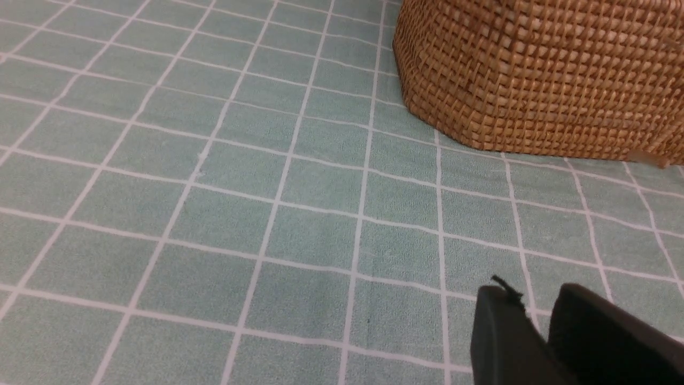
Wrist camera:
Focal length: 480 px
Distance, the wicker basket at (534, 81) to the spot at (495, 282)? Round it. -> 13 cm
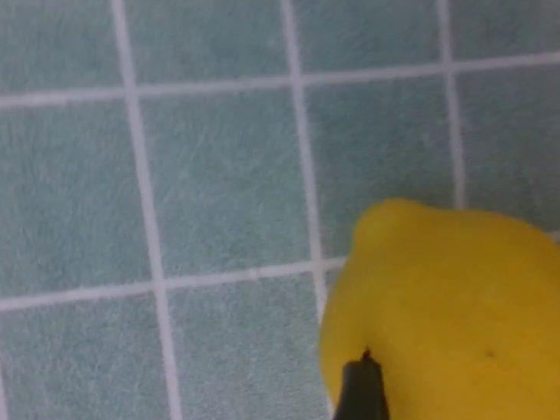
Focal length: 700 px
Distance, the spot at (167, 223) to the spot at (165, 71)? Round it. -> 4 cm
